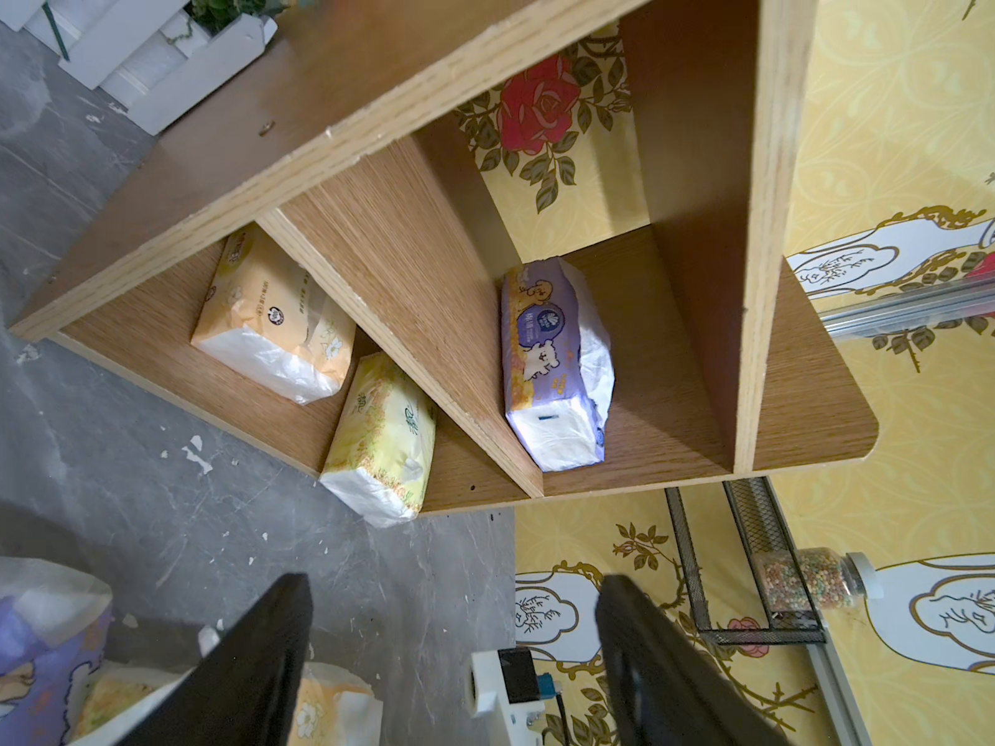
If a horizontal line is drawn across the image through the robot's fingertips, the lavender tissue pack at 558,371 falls above it.
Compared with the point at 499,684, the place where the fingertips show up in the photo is higher.
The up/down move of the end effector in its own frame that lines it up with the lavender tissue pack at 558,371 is 47 mm down.
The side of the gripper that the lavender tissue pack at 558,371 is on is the right.
